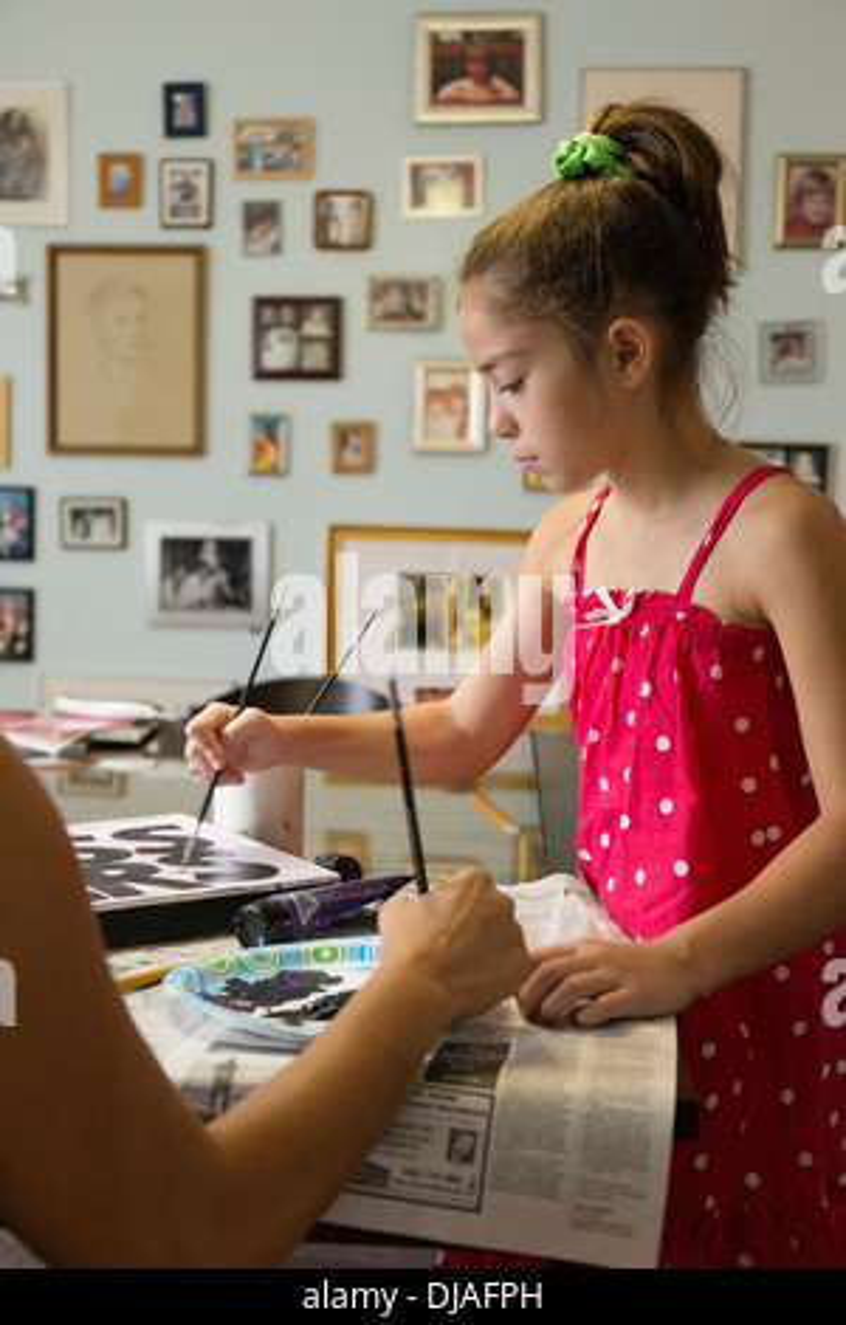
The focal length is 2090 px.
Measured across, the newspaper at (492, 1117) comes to 1.0 ft.
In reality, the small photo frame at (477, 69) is 0.7 ft wide.
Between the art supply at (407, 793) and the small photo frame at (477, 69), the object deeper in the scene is the small photo frame.
